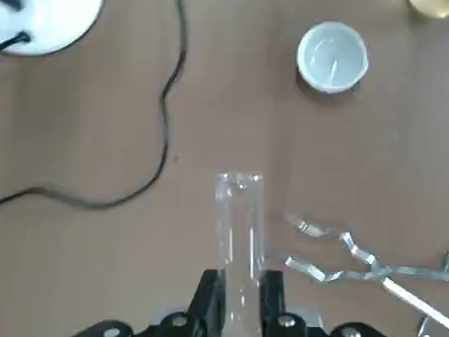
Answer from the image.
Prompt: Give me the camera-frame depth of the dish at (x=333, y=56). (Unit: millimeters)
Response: 370 millimeters

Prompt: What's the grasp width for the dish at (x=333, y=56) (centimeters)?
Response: 6.9 centimeters

